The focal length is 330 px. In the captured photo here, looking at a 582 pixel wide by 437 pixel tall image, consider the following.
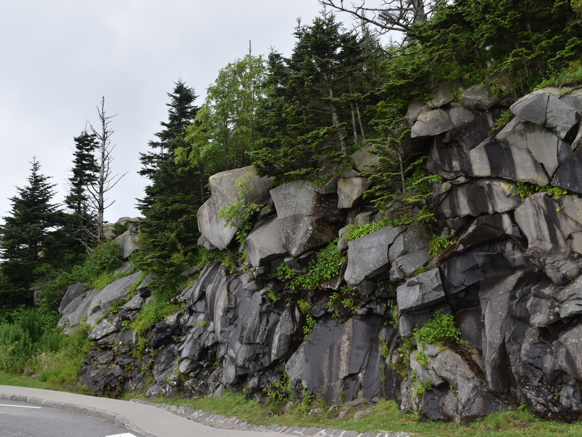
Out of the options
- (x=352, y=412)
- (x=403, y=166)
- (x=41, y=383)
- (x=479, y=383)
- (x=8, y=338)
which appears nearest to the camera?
(x=479, y=383)

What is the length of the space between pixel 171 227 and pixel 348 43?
497 inches

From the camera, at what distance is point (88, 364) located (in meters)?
16.6

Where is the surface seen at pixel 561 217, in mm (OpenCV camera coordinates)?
(5814, -22, 7422)

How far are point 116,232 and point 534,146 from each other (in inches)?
1037

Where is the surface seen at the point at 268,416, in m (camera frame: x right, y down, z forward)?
(-0.74, 6.31, 10.51)

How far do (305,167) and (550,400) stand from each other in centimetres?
977

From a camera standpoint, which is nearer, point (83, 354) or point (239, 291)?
point (239, 291)

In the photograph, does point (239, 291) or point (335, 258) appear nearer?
point (335, 258)

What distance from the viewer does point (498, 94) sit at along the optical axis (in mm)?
9547

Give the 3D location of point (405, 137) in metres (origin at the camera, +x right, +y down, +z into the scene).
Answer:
(3.62, -2.58, 10.68)

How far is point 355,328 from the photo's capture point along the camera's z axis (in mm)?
10482

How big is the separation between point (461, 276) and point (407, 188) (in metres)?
3.10

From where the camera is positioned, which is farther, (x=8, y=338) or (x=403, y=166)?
(x=8, y=338)

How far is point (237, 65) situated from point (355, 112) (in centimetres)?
764

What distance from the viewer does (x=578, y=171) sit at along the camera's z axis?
718 cm

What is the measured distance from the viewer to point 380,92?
1154 centimetres

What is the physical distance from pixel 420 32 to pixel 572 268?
342 inches

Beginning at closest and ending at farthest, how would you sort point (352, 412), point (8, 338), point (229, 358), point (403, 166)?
point (352, 412) < point (403, 166) < point (229, 358) < point (8, 338)

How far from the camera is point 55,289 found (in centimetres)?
2286

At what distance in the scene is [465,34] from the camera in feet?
34.6

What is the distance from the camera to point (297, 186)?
516 inches

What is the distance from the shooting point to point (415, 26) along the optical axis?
11.8m
